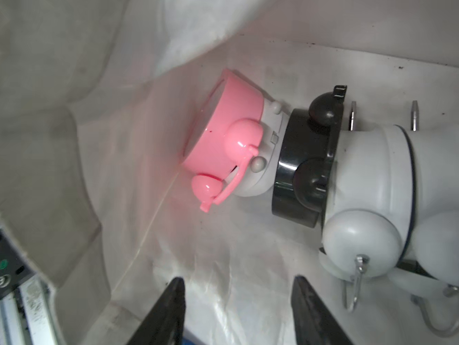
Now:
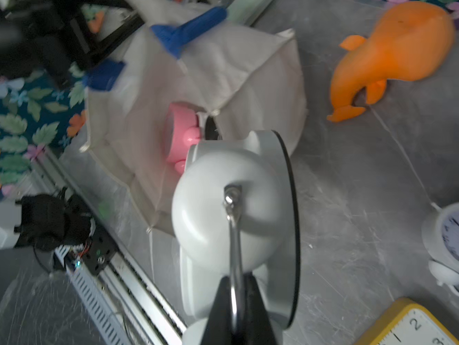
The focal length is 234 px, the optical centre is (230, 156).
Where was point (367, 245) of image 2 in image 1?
out of view
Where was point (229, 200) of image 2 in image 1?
moved
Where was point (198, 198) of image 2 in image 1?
moved
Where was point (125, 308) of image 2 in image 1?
out of view
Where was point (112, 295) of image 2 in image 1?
out of view
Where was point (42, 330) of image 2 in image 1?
out of view
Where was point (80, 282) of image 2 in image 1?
out of view
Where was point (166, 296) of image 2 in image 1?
out of view
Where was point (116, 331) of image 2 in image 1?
out of view
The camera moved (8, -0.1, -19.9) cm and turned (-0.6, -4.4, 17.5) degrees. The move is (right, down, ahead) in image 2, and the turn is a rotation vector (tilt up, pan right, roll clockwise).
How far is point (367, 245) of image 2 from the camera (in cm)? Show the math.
In image 1: out of view, so can't triangulate
Depth ≈ 36.8 cm
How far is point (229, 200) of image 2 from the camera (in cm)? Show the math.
In image 1: it moved, so can't triangulate
Depth ≈ 8.6 cm
